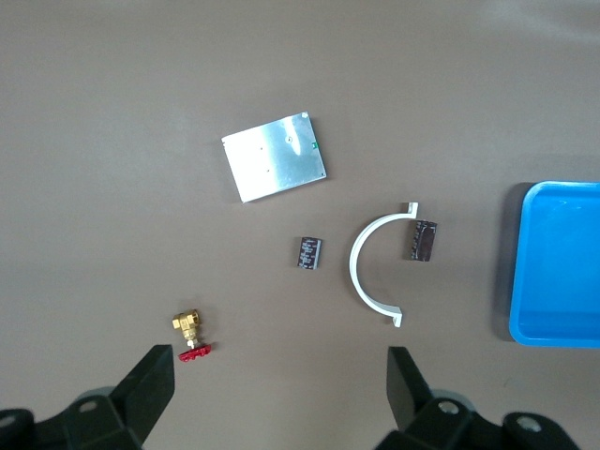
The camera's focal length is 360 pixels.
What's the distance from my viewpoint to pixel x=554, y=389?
24.4 inches
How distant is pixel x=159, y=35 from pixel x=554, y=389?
34.0 inches
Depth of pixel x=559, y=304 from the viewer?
23.6 inches
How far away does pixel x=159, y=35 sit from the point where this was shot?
21.3 inches
